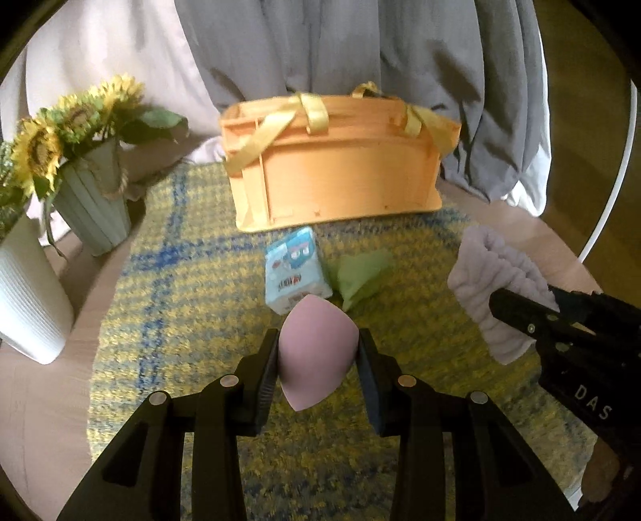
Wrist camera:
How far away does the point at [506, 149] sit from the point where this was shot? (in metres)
Approximately 0.311 m

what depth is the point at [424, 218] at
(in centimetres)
Approximately 31.8 cm

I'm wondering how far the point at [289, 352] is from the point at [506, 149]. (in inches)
Approximately 19.4 in

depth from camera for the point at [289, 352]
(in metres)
Approximately 0.099 m

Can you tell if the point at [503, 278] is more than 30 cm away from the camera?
No

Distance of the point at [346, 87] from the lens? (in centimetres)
Approximately 33.4 cm

